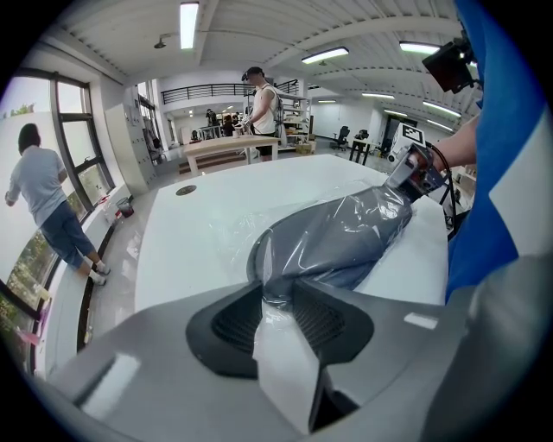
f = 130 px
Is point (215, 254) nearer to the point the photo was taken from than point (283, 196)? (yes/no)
Yes.
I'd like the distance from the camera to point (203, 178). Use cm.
Around 36.3 cm.
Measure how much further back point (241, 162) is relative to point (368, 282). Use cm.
Around 313.8 cm.
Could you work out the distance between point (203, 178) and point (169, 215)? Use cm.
Around 18.4 cm.
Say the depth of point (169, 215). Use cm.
Around 22.2 cm.
